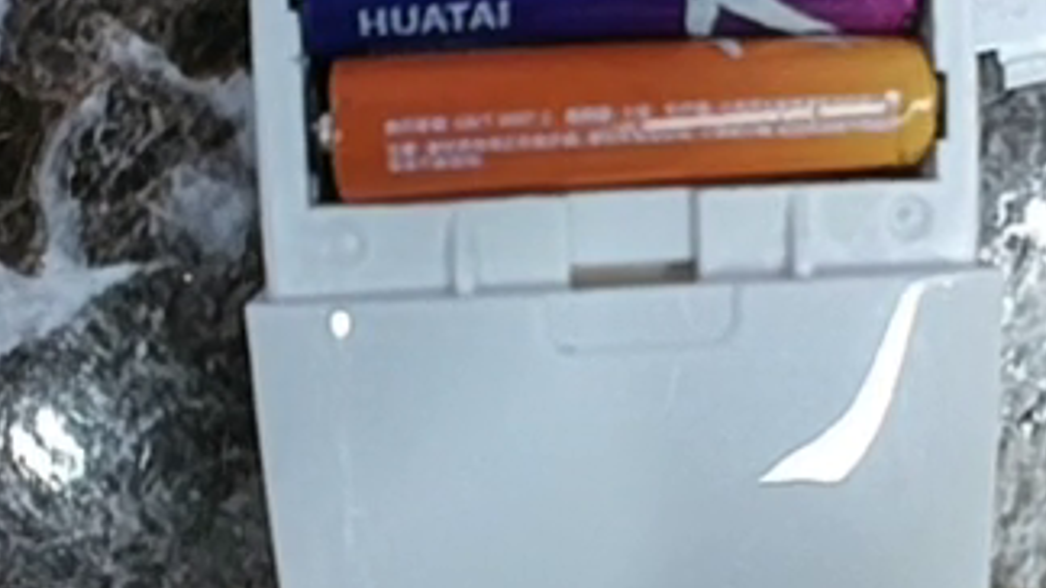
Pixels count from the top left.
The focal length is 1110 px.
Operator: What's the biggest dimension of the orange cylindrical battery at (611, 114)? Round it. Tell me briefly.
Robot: Judging from the image, the orange cylindrical battery at (611, 114) is about 4 centimetres long.
